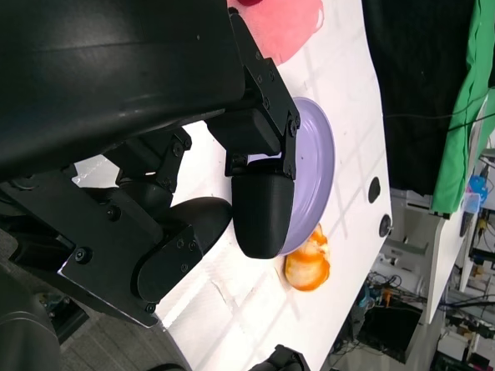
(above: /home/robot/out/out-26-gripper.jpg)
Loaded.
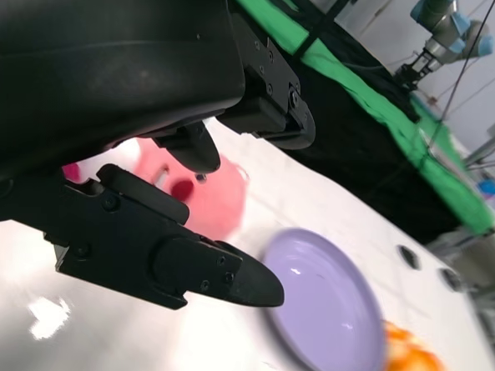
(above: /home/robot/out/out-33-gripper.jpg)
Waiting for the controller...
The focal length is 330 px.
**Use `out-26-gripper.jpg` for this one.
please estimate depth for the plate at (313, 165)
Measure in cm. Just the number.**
46.7

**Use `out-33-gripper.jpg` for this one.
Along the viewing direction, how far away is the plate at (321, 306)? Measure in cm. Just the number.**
41.4

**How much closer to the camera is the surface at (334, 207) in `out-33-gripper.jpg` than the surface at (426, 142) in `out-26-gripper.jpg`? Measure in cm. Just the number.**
27.9

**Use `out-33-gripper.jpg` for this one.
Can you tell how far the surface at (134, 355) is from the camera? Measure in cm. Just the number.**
25.8

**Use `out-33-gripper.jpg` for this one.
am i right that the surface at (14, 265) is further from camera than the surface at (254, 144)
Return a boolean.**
False

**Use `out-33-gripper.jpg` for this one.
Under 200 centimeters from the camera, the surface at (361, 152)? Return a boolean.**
True

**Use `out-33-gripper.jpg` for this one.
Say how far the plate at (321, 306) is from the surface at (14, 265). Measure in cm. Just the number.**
32.9

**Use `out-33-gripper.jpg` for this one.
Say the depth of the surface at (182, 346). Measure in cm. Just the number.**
28.5

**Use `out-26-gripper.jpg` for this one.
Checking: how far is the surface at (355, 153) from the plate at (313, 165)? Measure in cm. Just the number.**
16.3

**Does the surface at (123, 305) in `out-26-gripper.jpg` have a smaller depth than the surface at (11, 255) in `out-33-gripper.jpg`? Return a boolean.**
True

